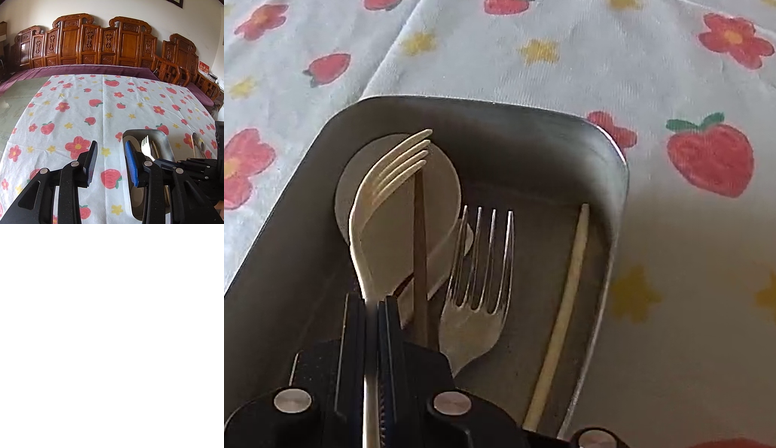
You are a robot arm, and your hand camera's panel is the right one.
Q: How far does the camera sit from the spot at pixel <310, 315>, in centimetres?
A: Close to 18.7 centimetres.
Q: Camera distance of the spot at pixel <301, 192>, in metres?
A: Its depth is about 0.171 metres.
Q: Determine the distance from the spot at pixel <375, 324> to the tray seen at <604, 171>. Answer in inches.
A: Around 4.0 inches, point to point.
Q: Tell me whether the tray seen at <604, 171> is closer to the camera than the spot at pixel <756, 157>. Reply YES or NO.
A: YES.
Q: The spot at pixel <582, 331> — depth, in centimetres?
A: Around 17.7 centimetres.
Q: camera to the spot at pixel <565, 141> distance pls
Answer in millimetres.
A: 174 millimetres from the camera.
